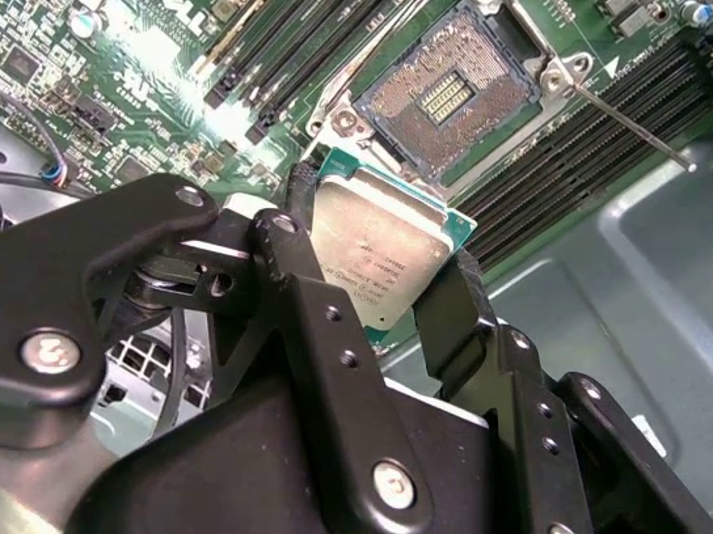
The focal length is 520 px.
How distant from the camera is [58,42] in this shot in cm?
19.7

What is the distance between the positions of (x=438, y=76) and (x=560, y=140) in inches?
2.39

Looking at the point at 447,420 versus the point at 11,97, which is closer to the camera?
the point at 447,420

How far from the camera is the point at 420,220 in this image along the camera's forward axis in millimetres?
145

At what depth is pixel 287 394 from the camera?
80 mm

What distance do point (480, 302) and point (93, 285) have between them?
0.094 metres

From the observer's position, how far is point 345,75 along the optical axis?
20.6 centimetres

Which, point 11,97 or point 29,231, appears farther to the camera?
point 11,97

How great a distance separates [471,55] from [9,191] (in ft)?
0.736

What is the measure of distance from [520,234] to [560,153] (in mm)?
42

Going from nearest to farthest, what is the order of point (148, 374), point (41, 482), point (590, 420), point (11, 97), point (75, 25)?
point (41, 482)
point (590, 420)
point (75, 25)
point (11, 97)
point (148, 374)

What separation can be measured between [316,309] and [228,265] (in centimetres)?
3.0

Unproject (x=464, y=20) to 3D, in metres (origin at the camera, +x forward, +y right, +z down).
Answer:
(0.195, 0.041, -0.094)

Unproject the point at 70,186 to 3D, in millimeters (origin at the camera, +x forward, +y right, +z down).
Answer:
(227, -128, -36)

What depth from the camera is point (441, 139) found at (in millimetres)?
222

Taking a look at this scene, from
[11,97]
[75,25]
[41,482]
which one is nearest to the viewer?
[41,482]

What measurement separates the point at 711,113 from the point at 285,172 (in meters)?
0.182

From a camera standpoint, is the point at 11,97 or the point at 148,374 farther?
the point at 148,374

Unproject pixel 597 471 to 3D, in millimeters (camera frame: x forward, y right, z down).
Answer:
(107, 49, 42)

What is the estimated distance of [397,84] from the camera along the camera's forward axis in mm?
208

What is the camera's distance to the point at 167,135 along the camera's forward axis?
0.723 ft

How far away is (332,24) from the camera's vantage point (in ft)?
0.640

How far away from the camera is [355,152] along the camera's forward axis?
21.9 cm
